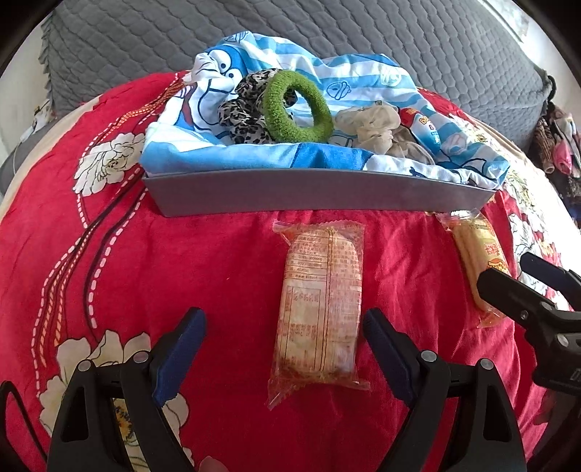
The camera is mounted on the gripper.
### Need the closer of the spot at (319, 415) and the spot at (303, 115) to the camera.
the spot at (319, 415)

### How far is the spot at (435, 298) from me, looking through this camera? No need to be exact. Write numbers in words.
one hundred twenty-four millimetres

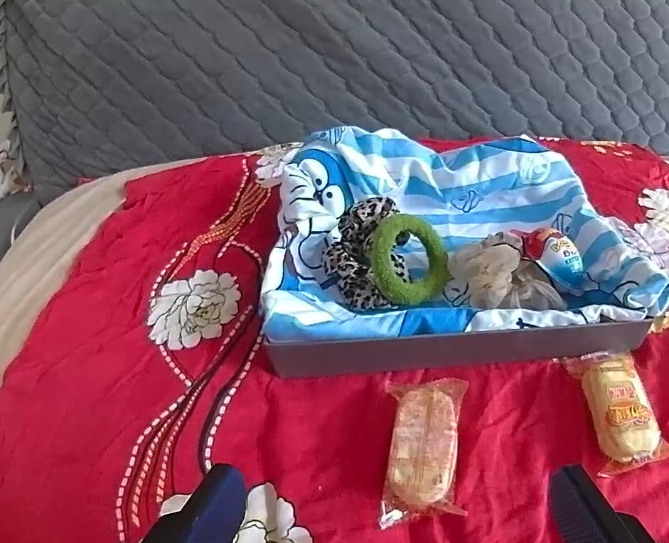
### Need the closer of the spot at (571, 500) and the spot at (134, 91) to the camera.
the spot at (571, 500)

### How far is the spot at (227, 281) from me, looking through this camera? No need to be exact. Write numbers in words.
four hundred four millimetres

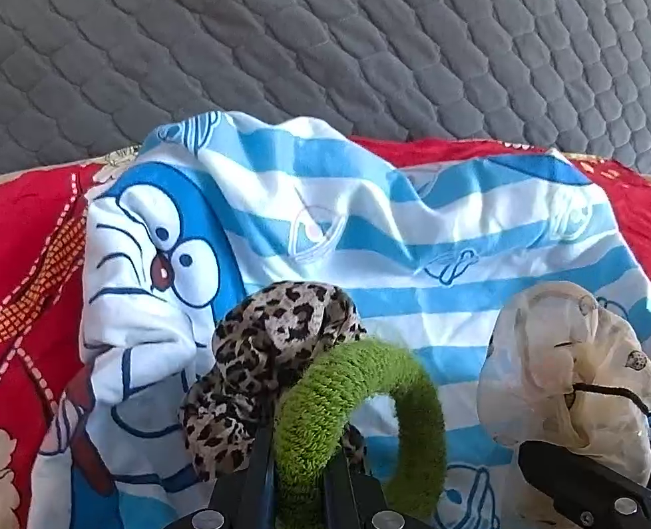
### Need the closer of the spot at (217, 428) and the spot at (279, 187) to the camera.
the spot at (217, 428)

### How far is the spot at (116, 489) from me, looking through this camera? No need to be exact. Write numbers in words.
one hundred twenty-one millimetres

